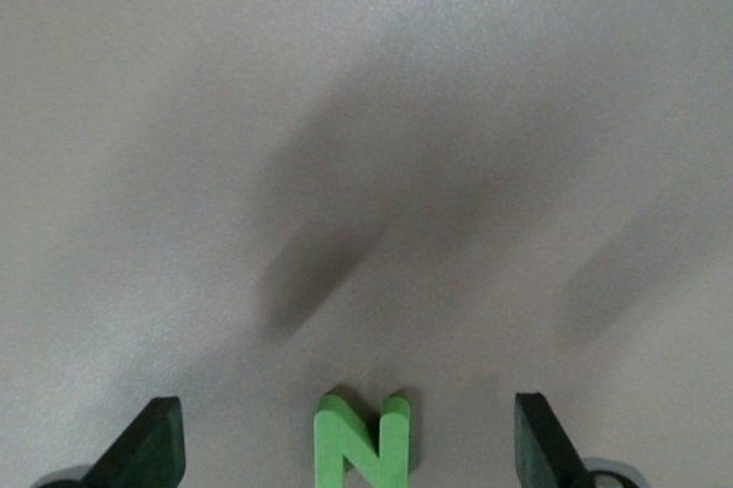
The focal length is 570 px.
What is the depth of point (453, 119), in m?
0.155
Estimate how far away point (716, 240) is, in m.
0.160
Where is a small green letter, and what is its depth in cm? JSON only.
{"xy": [340, 433], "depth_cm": 17.1}
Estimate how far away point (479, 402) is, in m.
0.175
